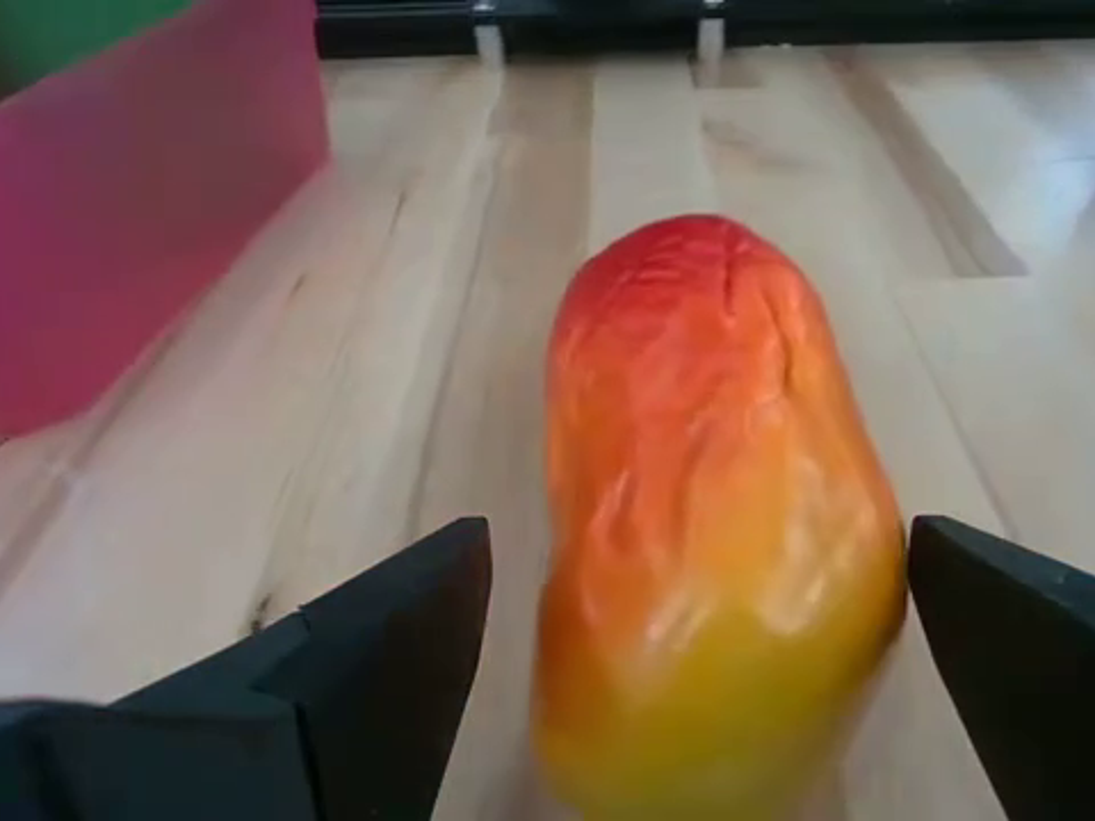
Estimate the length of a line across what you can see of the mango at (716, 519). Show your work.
True size ≈ 4.9 cm
Edges: (549, 513), (904, 527)
Size in the image = √((904 − 549)² + (527 − 513)²) = 355 px
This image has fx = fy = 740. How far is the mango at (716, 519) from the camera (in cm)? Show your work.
Depth = focal length × true size / size in the image = 740 × 4.9 / 355 = 10.2 cm
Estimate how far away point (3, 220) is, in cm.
14.9
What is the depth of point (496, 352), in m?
0.194
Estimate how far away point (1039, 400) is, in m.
0.178
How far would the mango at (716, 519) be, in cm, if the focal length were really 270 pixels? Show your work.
Depth = focal length × true size / size in the image = 270 × 4.9 / 355 = 3.7 cm
